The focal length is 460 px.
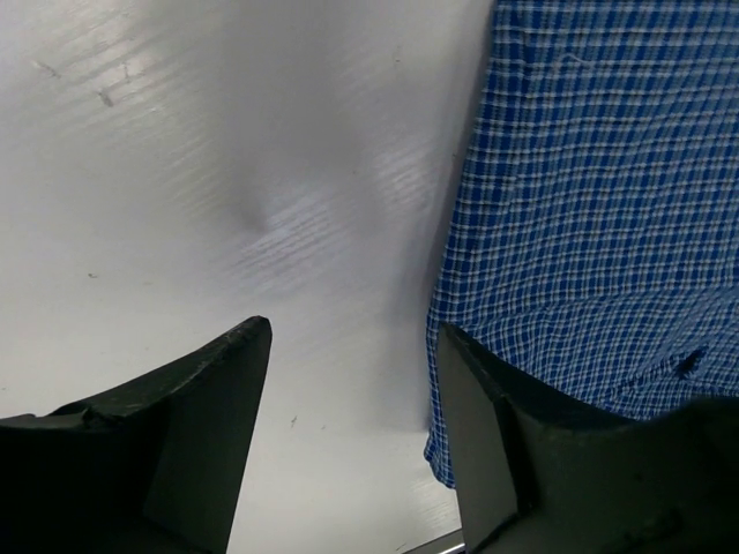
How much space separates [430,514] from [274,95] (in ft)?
0.942

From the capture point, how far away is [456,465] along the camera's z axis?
4.35 inches

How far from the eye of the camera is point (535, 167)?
6.72 inches

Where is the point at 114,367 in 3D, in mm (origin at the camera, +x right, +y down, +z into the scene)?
(-109, 37, 192)

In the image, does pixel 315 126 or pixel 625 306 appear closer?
pixel 315 126

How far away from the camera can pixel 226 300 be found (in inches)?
7.20

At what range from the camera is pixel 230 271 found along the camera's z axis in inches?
6.92

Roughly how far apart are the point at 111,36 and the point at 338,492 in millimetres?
254

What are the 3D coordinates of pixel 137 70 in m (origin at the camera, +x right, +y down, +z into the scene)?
(-0.068, -0.062, 0.132)

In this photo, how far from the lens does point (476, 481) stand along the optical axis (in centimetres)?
9.0

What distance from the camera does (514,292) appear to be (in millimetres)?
202

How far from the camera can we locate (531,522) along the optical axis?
0.215 feet

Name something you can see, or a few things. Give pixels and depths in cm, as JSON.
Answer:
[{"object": "shirt", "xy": [601, 208], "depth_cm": 19.2}]

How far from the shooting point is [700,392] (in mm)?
272

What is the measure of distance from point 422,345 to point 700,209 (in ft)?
0.455

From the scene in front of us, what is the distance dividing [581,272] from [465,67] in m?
0.111

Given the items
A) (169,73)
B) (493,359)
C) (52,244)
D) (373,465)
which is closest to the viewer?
(493,359)

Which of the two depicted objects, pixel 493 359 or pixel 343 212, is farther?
pixel 343 212
